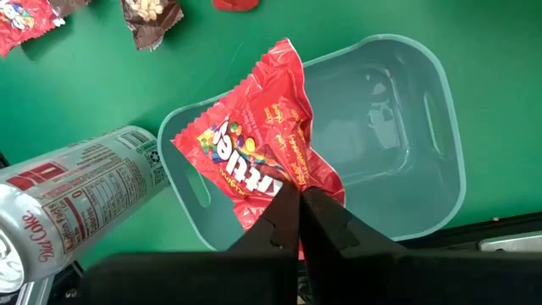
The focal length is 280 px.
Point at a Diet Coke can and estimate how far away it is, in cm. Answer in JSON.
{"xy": [76, 183], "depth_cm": 15.7}
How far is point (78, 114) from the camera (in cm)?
24.8
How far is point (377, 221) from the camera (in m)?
0.173
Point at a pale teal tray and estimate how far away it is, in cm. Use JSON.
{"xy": [423, 127], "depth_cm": 17.8}
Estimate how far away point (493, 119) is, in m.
0.167
